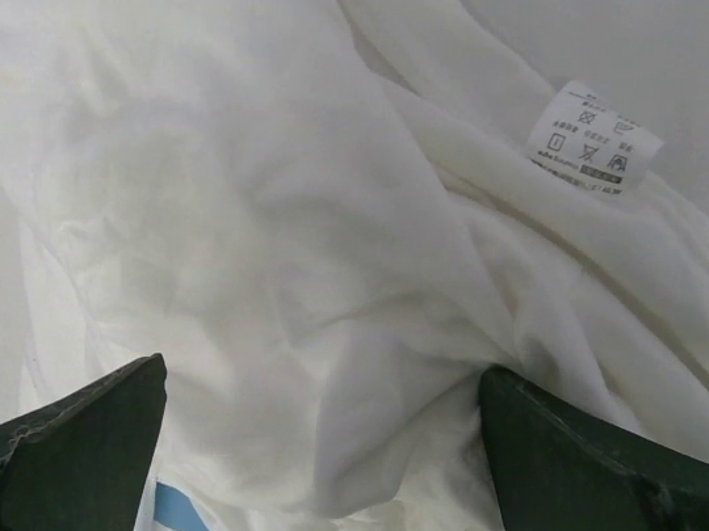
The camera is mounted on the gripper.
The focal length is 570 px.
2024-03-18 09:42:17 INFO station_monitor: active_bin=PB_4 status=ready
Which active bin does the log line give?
PB_4
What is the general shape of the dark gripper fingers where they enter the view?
Tapered, with narrow tips
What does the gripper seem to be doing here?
It seems to be handling a piece of white fabric.
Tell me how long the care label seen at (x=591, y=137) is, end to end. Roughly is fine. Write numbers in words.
one inch
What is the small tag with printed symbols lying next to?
The folds of white fabric
